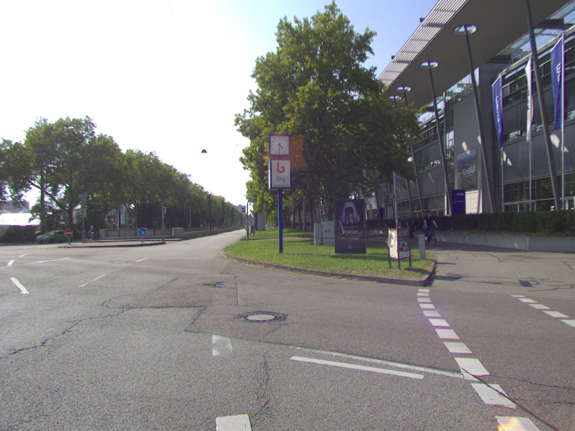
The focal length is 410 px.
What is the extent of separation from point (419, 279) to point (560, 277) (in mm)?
3787

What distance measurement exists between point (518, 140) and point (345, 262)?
112 ft

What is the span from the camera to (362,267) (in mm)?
12710

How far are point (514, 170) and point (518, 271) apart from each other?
108 feet

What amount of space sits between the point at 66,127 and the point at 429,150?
174ft

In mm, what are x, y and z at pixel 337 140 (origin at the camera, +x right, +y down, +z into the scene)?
(3429, -4950, 27882)

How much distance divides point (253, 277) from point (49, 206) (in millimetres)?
54964

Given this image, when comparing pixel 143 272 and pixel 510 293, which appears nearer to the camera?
pixel 510 293

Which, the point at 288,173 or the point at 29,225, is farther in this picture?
the point at 29,225

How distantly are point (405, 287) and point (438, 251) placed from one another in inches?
403

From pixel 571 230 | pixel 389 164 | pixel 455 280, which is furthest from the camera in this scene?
pixel 389 164

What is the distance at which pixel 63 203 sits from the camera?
59355 millimetres

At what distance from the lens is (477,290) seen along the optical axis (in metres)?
9.57

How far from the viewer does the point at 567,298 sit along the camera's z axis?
8441mm

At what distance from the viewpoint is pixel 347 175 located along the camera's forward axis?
2792 centimetres

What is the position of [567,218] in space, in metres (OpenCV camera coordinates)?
(12.78, 0.14, 18.10)

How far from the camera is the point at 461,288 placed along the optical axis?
9971mm

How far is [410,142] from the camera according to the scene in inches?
1322

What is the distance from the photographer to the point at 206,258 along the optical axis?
64.3 ft

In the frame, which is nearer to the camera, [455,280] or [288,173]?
[455,280]

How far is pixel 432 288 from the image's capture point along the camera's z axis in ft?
32.9

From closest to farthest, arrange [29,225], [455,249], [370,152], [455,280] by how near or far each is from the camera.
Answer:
[455,280]
[455,249]
[370,152]
[29,225]

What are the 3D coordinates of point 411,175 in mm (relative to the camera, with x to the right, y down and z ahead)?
(9442, -2915, 30728)
